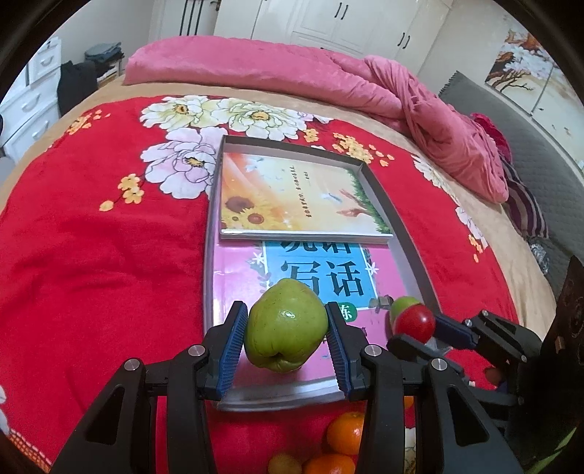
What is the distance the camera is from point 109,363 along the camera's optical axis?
0.116 m

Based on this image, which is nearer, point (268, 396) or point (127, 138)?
point (268, 396)

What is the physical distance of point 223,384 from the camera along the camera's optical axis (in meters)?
0.068

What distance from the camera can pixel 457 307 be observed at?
246mm

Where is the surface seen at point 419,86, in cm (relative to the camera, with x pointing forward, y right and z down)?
(54.6, 47.7, -58.7)

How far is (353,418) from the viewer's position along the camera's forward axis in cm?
13.0

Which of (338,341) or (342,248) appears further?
(342,248)

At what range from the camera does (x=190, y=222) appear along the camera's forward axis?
20.5 centimetres

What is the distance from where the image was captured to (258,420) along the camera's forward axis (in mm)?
131

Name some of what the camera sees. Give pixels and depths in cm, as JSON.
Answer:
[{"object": "green apple", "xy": [285, 329], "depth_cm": 9.1}, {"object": "tray", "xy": [408, 240], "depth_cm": 25.1}]

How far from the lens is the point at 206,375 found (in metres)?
0.067

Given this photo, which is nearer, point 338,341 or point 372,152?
point 338,341

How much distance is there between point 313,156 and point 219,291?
0.782ft

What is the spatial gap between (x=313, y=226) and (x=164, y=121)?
0.973 ft

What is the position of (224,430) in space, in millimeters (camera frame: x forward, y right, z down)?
(118, -45, 130)

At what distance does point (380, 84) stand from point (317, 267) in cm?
91.8

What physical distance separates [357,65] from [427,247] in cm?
97.2

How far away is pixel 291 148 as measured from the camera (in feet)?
0.983
